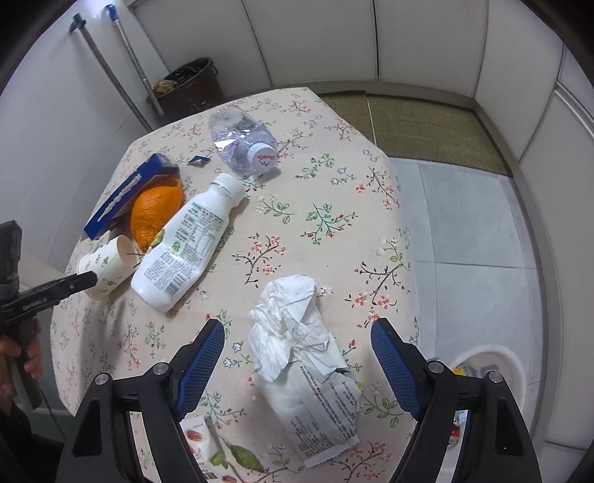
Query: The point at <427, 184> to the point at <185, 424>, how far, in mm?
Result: About 657 millimetres, straight-line.
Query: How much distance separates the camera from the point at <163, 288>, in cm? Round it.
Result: 19 centimetres, roughly.
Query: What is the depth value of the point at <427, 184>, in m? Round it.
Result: Somewhere near 0.50 metres.
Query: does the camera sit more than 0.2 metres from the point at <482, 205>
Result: Yes.
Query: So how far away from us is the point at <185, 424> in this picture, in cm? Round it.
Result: 15 centimetres, roughly.
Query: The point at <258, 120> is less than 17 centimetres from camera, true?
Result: No.
